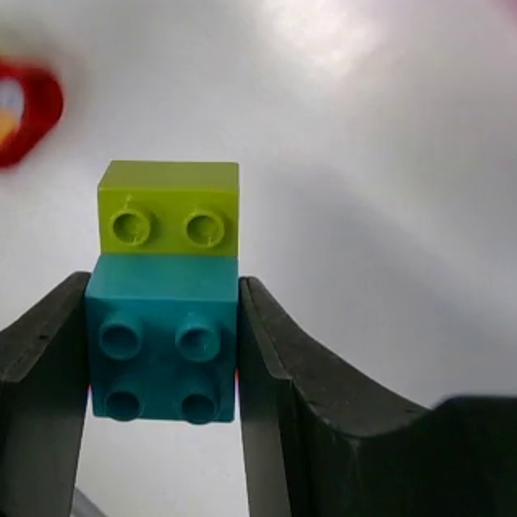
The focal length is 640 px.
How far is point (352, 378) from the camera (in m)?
0.086
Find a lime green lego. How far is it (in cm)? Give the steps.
Pixel: (159, 206)
Endpoints: (99, 206), (237, 209)
Apparent size = √((237 − 99)² + (209 − 206)²) = 138 px
True size ≈ 3.0 cm
Distance from the camera = focal length × true size / apparent size = 640 × 3.0 / 138 = 13.9 cm
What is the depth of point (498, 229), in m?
0.252
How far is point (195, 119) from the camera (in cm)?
28.3
